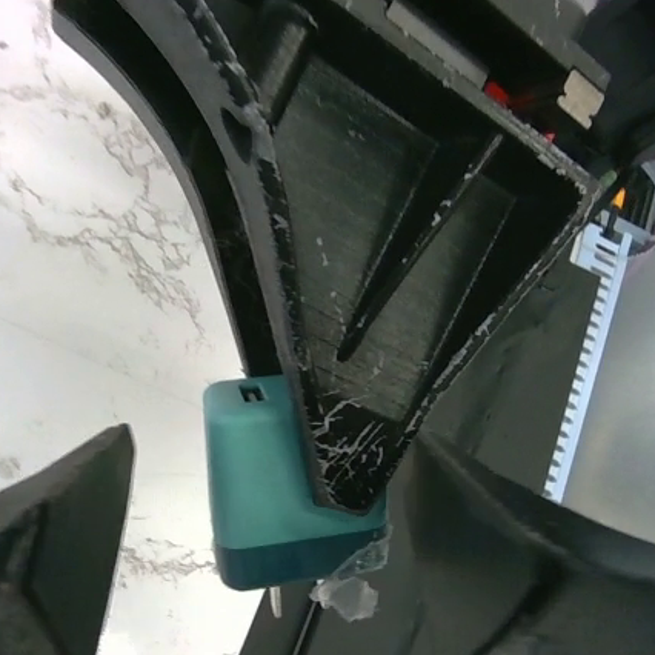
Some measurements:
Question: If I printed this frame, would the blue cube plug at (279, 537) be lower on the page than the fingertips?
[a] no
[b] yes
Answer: b

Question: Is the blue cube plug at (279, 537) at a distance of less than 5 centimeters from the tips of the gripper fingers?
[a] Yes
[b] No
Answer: a

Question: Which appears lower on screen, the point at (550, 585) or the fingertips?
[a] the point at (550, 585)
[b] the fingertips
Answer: a

